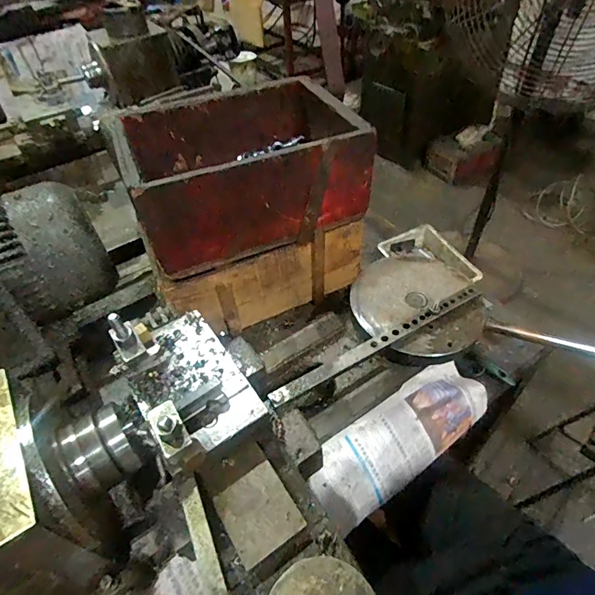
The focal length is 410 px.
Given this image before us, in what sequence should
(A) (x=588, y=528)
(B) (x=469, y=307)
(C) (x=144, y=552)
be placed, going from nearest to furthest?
(C) (x=144, y=552) < (B) (x=469, y=307) < (A) (x=588, y=528)

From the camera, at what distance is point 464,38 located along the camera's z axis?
201.8cm

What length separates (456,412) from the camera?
608mm

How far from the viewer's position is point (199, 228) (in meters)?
0.57

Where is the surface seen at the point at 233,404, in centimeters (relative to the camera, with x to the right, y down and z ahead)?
(-6.9, 11.6, 44.0)

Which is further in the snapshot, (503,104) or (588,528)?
(503,104)

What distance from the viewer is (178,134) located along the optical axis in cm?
70.3

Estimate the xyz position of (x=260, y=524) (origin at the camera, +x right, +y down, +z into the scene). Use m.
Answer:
(-0.036, 0.219, 0.394)

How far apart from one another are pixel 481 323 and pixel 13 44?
2.73 metres

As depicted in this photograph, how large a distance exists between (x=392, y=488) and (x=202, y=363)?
316 millimetres

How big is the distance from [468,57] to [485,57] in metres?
0.08

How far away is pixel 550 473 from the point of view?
1231 millimetres

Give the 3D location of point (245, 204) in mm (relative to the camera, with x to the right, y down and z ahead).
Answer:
(-74, -132, 576)

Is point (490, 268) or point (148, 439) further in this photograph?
point (490, 268)

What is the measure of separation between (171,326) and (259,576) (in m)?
0.29

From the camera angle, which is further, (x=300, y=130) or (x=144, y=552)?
(x=300, y=130)

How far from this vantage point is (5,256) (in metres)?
0.54

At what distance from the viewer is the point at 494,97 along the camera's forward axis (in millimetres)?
2287

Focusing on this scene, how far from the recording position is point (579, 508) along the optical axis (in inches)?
45.95

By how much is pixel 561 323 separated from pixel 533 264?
295 millimetres

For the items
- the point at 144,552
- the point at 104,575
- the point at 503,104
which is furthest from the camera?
the point at 503,104

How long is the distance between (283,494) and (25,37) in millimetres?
2732

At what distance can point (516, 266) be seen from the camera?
5.971 feet
